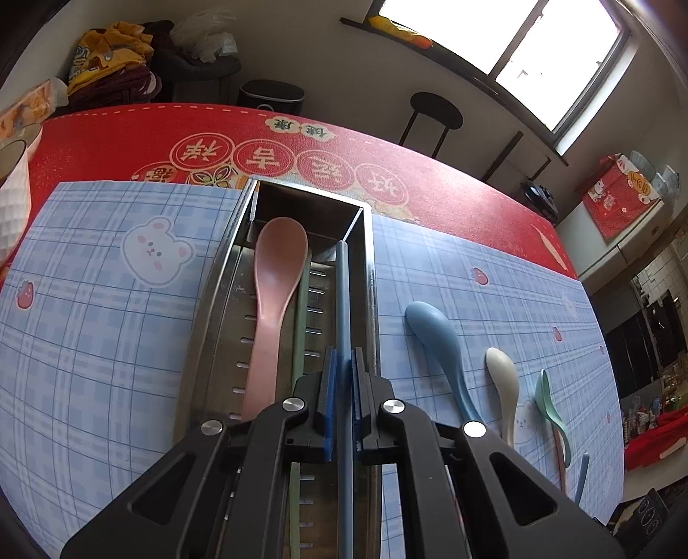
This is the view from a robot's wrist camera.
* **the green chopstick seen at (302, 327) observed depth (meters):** 0.169
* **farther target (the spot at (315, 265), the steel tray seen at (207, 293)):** spot at (315, 265)
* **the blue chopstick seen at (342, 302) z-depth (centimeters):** 15.2
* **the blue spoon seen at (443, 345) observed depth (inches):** 7.3
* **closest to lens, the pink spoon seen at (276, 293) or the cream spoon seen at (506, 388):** pink spoon
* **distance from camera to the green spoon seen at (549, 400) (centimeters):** 20.5
